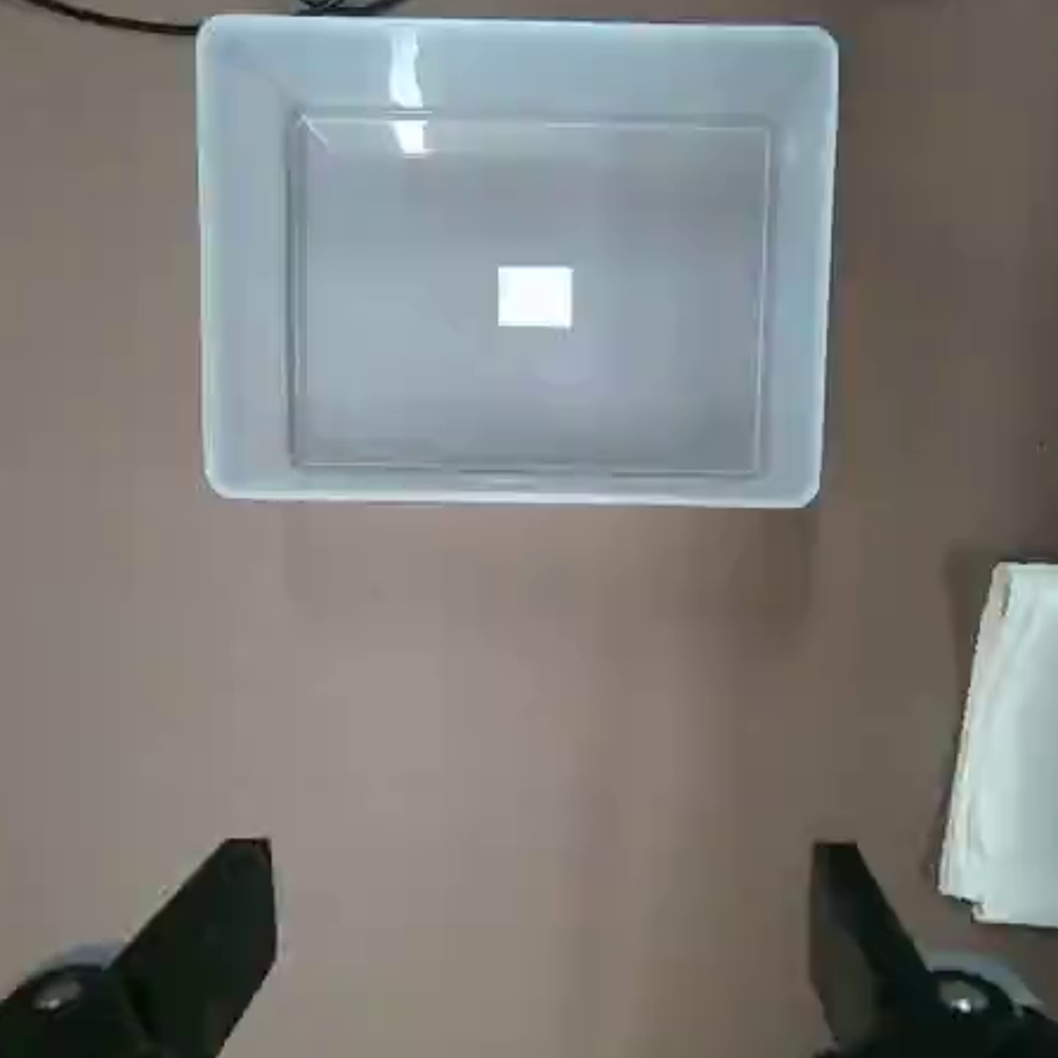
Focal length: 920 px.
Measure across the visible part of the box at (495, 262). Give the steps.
True size ≈ 32.7 cm
Edge pixels: (204, 256), (827, 269)
Size in pixels = √((827 − 204)² + (269 − 256)²) = 623 px
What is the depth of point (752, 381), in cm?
57.3
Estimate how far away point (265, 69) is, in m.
0.506
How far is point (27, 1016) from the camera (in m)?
0.093
